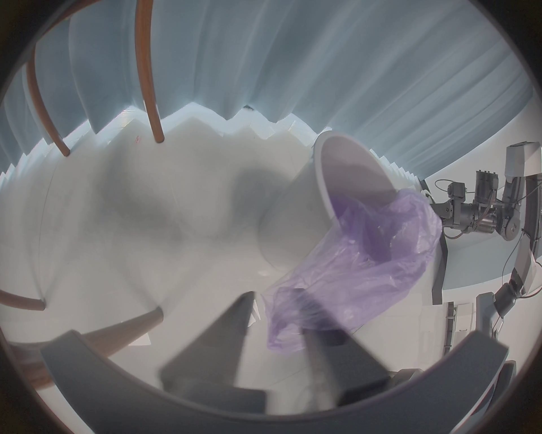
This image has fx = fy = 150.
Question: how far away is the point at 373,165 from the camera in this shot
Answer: 21.3 cm

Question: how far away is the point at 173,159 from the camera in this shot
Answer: 32.3 cm

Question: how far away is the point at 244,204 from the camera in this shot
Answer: 36.2 cm

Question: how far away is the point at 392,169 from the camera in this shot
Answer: 90.3 cm

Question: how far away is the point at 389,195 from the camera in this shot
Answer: 22.5 cm

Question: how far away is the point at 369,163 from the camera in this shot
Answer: 21.3 cm

